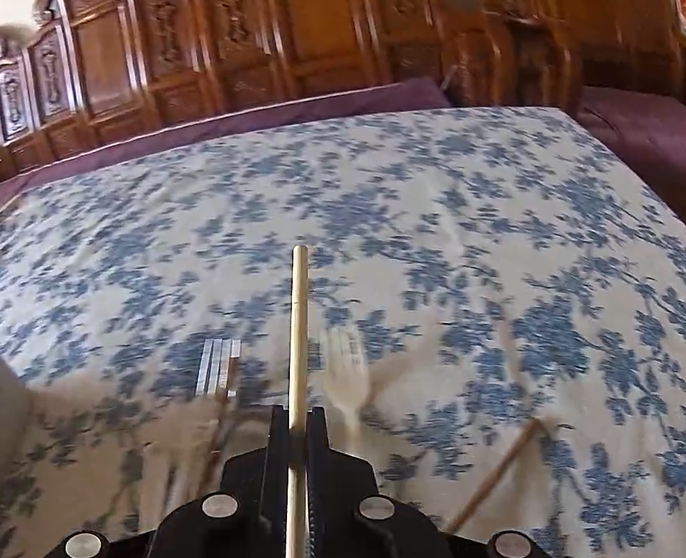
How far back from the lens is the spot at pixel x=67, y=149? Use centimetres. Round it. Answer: Approximately 129 centimetres.
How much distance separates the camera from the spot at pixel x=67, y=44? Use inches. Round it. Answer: Approximately 44 inches.
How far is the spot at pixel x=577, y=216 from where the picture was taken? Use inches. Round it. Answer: Approximately 14 inches.
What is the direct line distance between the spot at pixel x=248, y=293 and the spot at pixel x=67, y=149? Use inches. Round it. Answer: Approximately 55 inches.
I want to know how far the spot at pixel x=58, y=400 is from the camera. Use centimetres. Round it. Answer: Approximately 26 centimetres.
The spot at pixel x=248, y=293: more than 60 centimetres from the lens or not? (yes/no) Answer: No.
